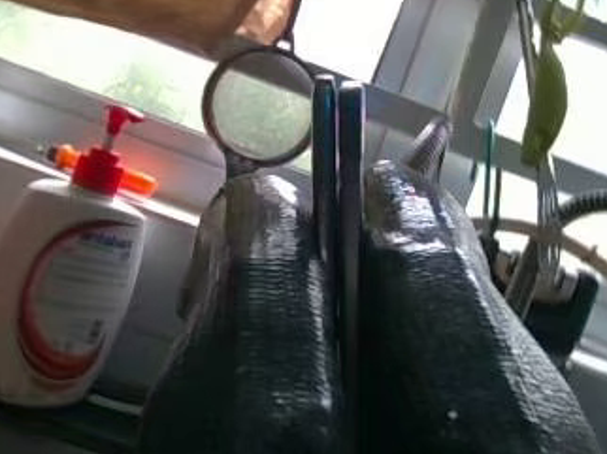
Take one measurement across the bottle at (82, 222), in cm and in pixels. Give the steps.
Real size ≈ 19.3 cm
Opposite edges: (9, 401), (129, 110)
Size in the image = √((129 − 9)² + (401 − 110)²) = 315 px
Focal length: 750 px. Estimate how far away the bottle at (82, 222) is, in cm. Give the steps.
Depth = focal length × real size / size in the image = 750 × 19.3 / 315 = 46.0 cm
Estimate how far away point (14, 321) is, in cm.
44.6
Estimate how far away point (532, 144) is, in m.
0.449
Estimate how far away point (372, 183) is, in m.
0.089
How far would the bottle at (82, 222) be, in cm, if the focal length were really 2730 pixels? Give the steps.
Depth = focal length × real size / size in the image = 2730 × 19.3 / 315 = 167.3 cm
